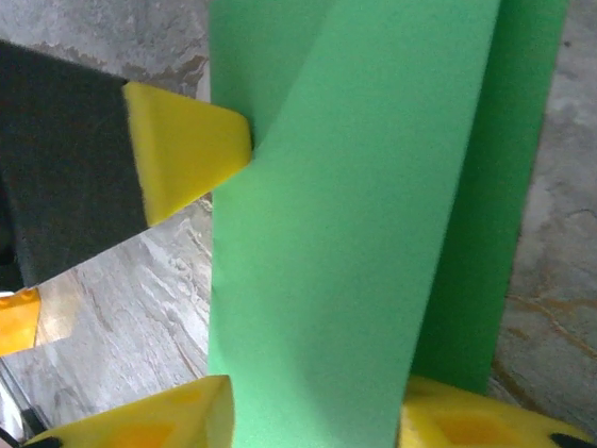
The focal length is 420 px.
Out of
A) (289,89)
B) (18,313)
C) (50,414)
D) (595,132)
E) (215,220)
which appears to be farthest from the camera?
(50,414)

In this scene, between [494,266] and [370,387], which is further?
[370,387]

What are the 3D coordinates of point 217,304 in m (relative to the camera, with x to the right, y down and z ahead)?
(-0.030, 0.030, 0.153)

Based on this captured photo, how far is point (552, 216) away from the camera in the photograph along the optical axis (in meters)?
0.074

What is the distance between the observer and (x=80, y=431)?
0.218 ft

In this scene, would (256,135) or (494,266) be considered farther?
(256,135)

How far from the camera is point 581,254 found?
0.235 feet

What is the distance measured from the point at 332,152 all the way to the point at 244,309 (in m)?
0.065

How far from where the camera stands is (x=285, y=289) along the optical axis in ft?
0.404

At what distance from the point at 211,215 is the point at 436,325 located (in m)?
0.089

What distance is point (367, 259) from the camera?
0.331ft

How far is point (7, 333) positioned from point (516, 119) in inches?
16.27

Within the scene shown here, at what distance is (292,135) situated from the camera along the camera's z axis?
0.115 meters

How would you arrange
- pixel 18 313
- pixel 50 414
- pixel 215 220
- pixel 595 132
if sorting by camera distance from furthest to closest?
1. pixel 50 414
2. pixel 18 313
3. pixel 215 220
4. pixel 595 132

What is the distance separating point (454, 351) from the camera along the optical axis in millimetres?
90

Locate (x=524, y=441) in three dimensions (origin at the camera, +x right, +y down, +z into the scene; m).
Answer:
(0.034, 0.033, 0.061)

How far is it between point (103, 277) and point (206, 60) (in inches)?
5.91

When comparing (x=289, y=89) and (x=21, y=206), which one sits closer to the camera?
(x=21, y=206)

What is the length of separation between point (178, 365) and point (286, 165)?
11.6 centimetres

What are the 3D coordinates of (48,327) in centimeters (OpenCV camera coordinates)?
(-20.7, 8.6, 34.1)

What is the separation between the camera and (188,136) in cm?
10.7

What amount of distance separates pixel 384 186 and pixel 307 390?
6.6cm

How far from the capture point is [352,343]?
10.7 centimetres
